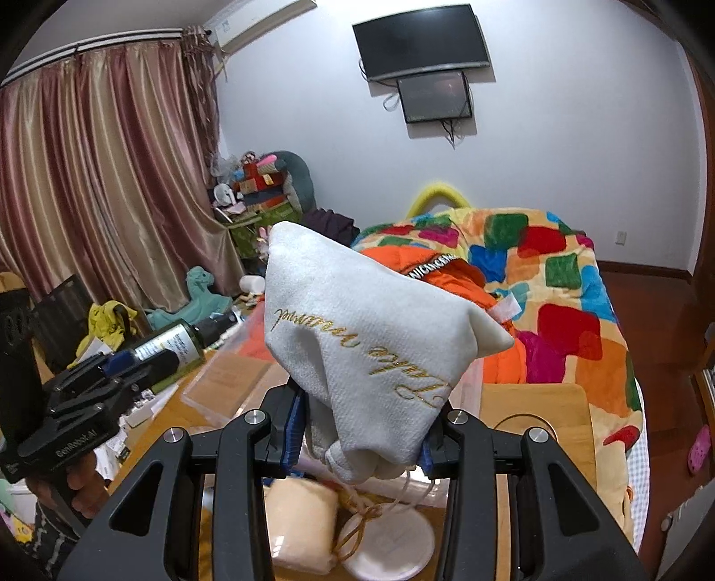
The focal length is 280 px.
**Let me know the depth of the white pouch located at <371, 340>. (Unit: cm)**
The depth is 7.5 cm.

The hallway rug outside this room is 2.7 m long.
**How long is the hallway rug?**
The hallway rug is 2.7 m long.

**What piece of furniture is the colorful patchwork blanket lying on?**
Bed

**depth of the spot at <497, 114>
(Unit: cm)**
Roughly 114.2 cm.

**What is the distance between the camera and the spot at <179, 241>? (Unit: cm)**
The depth is 166.7 cm.

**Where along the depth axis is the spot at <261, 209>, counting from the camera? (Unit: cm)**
Close to 167.9 cm.

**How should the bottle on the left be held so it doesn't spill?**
Upright, with a firm grip

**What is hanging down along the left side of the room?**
A long striped curtain

